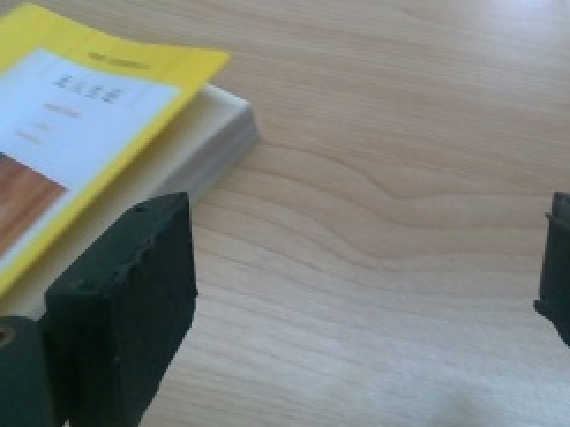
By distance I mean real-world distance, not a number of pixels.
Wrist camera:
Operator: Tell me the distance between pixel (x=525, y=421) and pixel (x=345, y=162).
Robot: about 10.2 centimetres
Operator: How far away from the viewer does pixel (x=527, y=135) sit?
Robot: about 18.3 centimetres
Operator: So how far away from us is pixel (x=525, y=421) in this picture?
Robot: about 13.0 centimetres
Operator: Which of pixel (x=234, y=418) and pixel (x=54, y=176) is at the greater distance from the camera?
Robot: pixel (x=54, y=176)
